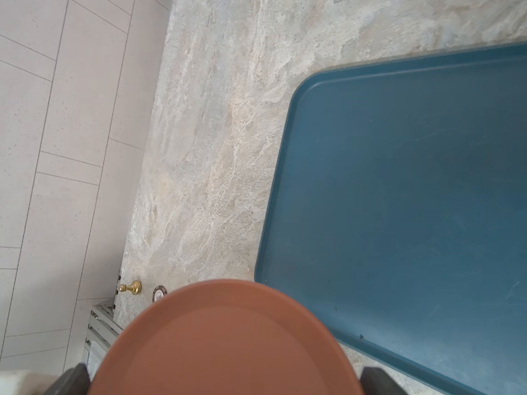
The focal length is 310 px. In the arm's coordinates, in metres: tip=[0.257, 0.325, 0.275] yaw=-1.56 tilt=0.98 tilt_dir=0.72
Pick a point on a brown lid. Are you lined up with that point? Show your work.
Brown lid: at (225, 378)
Spot straight below the gripper: (224, 381)
Offset right in the image ≈ 0.010 m
Offset up in the image ≈ 0.005 m
Image right, in the arm's axes = (cos(yaw), sin(yaw)) = (cos(-1.56), sin(-1.56)) = (0.011, -1.000)
Image up, in the arm's axes = (-sin(yaw), cos(yaw)) = (1.000, 0.011)
Move = offset right · image right + offset up · image up = 0.010 · (0.011, -1.000) + 0.005 · (1.000, 0.011) = (0.005, -0.010) m
Goal = tip + move = (0.257, 0.325) + (0.005, -0.010) = (0.262, 0.315) m
Distance to move = √(0.005² + (-0.010)²) = 0.011 m
Lined up (within 0.02 m)? 0.011 < 0.02, so yes
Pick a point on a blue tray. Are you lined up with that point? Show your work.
Blue tray: at (468, 227)
Spot straight below the gripper: (224, 381)
Offset right in the image ≈ 0.042 m
Offset up in the image ≈ 0.071 m
Image right, in the arm's axes = (cos(yaw), sin(yaw)) = (cos(-1.56), sin(-1.56)) = (0.011, -1.000)
Image up, in the arm's axes = (-sin(yaw), cos(yaw)) = (1.000, 0.011)
Move = offset right · image right + offset up · image up = 0.042 · (0.011, -1.000) + 0.071 · (1.000, 0.011) = (0.071, -0.041) m
Goal = tip + move = (0.257, 0.325) + (0.071, -0.041) = (0.328, 0.284) m
Distance to move = √(0.071² + (-0.041)²) = 0.082 m
Lined up (within 0.02 m)? 0.082 ≥ 0.02, so no
